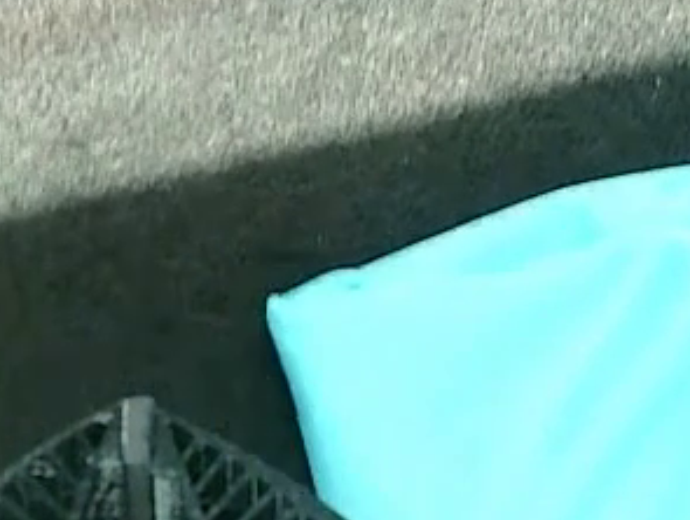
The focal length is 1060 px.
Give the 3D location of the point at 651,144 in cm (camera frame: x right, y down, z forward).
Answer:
(7.4, -2.8, 27.0)

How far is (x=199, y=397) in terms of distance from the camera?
251mm

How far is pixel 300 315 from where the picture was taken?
25.1cm

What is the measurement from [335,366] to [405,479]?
3.1 cm

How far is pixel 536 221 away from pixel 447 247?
0.074 feet

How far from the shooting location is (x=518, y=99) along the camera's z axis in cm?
26.3

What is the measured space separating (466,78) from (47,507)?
176 millimetres

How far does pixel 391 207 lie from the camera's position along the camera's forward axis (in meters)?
0.259

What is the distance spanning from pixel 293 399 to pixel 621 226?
0.090 meters

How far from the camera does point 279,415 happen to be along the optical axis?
0.254 m

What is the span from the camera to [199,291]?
0.823 feet

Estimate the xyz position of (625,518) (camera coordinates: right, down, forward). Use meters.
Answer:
(0.067, 0.062, 0.263)

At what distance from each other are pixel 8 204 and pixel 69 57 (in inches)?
1.47

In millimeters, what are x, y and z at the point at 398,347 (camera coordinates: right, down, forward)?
(13, 21, 254)

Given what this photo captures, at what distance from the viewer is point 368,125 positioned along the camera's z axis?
25.6cm

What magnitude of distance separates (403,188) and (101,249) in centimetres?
7.4

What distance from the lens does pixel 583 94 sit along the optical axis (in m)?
0.266

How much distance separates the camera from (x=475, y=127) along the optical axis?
26.2cm
